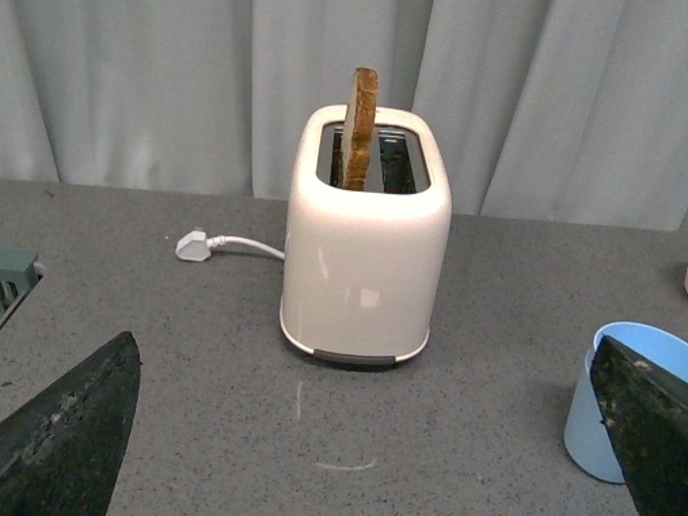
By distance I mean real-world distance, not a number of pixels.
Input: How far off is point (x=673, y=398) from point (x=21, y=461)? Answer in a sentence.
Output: The distance is about 9.1 centimetres.
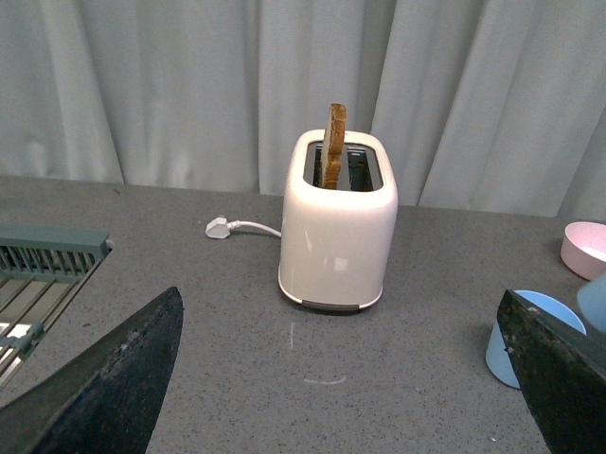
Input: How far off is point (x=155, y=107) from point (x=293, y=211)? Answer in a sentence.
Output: The distance is about 41.1 centimetres.
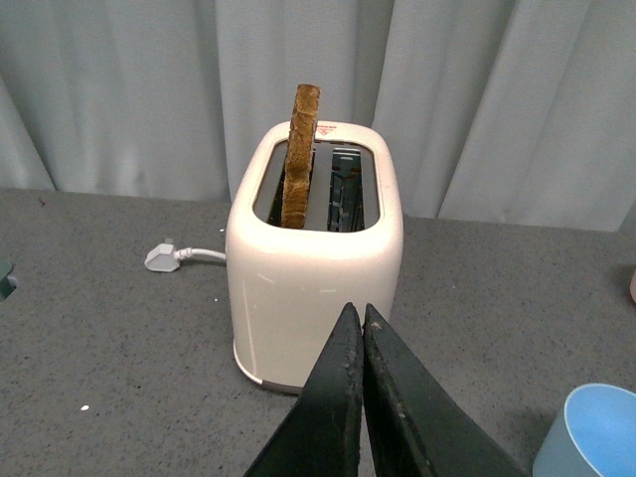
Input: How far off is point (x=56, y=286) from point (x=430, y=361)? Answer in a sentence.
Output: The distance is about 40.9 centimetres.
